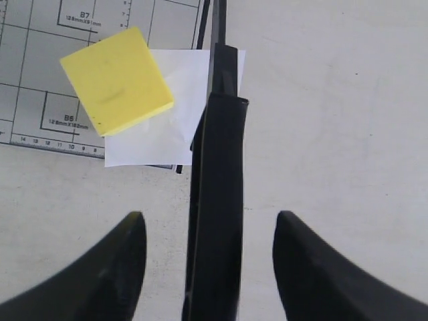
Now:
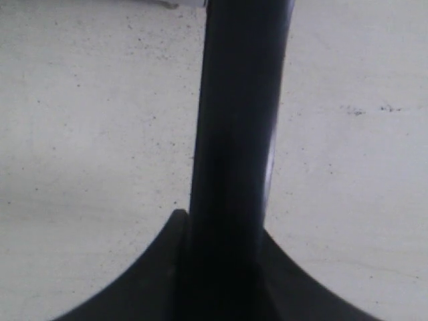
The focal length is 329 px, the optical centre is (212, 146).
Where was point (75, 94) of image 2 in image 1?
[116, 210]
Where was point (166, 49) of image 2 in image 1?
[154, 193]
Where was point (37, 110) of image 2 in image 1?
[99, 216]
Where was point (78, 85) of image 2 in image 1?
[117, 207]
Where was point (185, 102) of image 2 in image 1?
[160, 214]
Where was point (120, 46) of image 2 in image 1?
[135, 192]
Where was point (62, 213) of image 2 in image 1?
hidden
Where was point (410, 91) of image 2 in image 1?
[251, 210]
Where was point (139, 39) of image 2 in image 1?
[143, 189]
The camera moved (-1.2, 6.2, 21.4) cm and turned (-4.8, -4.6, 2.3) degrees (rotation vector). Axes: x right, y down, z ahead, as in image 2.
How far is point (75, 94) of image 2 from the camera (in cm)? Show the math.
Same point in image 1: (116, 210)
Lens distortion: small
With the camera's turn undone = (116, 210) rotated by (4.8, 4.6, -2.3) degrees = (147, 184)
Disparity in y = 184 - 94 = 90 px
Pixels from centre = 184 - 146 = 38 px
Depth = (focal length × move down - pixels from centre × move ahead) / disparity = (329 × 6.2 - 38 × 21.4) / 90 = (2039.8 - 813.2) / 90 = 1226.6 / 90 = 13.6 cm
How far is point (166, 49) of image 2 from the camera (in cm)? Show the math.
Same point in image 1: (154, 193)
Lens distortion: small
With the camera's turn undone = (154, 193) rotated by (4.8, 4.6, -2.3) degrees = (183, 167)
Disparity in y = 167 - 49 = 118 px
Pixels from centre = 167 - 146 = 21 px
Depth = (focal length × move down - pixels from centre × move ahead) / disparity = (329 × 6.2 - 21 × 21.4) / 118 = (2039.8 - 449.4) / 118 = 1590.4 / 118 = 13.5 cm
